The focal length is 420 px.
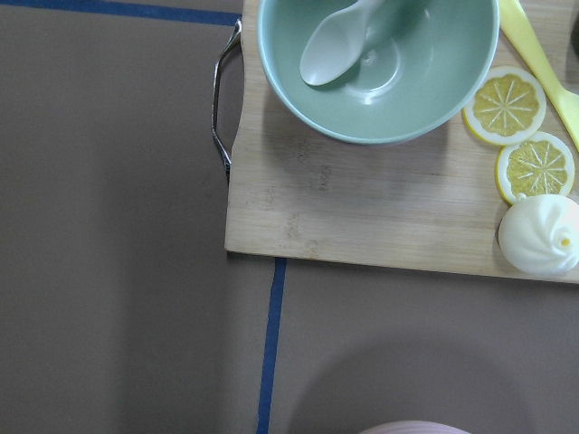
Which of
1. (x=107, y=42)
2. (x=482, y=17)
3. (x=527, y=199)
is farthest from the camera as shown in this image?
(x=107, y=42)

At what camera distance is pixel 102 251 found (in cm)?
33.2

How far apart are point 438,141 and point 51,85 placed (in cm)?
30.2

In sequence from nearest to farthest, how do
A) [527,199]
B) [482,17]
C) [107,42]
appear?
[482,17]
[527,199]
[107,42]

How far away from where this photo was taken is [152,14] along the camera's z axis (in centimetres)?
32.1

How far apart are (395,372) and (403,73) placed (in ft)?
0.746

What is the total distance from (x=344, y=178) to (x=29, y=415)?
320 mm

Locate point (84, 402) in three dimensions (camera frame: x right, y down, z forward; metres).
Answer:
(-0.167, 0.152, 0.339)

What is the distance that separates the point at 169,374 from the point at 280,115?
0.732 feet

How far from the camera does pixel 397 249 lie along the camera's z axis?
1.054 feet

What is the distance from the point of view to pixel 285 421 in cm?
33.6

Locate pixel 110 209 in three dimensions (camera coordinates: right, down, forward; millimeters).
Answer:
(-142, -5, 330)

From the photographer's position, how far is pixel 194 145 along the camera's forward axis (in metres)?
0.326

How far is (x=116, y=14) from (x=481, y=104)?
0.286 meters

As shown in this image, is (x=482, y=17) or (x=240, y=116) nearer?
(x=482, y=17)

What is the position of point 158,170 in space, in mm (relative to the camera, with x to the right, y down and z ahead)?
(-103, -35, 327)

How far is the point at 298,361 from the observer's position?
333mm

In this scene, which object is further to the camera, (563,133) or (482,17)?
(563,133)

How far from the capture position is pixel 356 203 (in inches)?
12.54

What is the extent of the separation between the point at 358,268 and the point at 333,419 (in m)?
0.124

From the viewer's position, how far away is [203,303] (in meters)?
0.332

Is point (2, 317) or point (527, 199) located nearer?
point (527, 199)

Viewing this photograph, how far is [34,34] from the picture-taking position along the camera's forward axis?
0.324m
